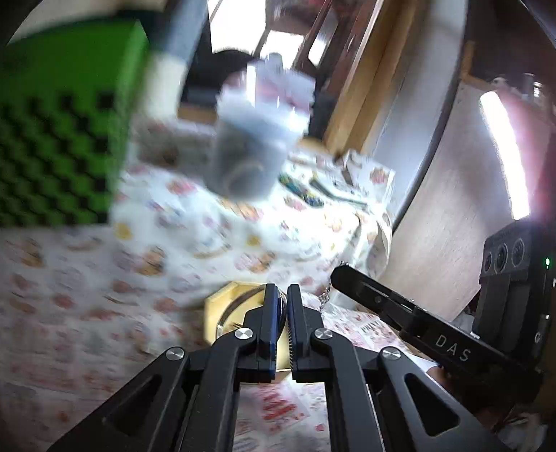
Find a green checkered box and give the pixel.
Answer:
[63, 136]

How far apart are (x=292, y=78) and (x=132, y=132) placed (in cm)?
28.9

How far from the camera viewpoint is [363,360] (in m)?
0.066

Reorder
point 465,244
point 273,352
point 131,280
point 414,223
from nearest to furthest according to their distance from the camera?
1. point 273,352
2. point 131,280
3. point 465,244
4. point 414,223

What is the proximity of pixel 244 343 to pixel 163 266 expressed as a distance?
15.8 cm

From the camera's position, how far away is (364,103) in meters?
0.386

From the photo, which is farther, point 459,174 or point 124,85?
point 459,174

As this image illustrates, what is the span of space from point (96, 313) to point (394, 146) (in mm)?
555

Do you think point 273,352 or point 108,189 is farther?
point 108,189

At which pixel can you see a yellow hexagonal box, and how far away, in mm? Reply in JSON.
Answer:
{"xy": [217, 317], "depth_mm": 247}

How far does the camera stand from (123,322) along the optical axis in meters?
0.192

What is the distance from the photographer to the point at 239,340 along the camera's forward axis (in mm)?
75

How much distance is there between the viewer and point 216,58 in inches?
13.56

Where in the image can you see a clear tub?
[248, 151]

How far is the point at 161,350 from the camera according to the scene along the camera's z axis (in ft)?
0.617

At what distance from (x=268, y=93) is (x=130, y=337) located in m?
0.415

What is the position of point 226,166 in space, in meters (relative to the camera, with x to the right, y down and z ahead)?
(-0.050, -0.057, 0.205)

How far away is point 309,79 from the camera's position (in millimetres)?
349

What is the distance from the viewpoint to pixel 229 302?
278 millimetres

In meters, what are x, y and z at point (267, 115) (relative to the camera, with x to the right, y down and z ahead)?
(-0.009, -0.097, 0.177)
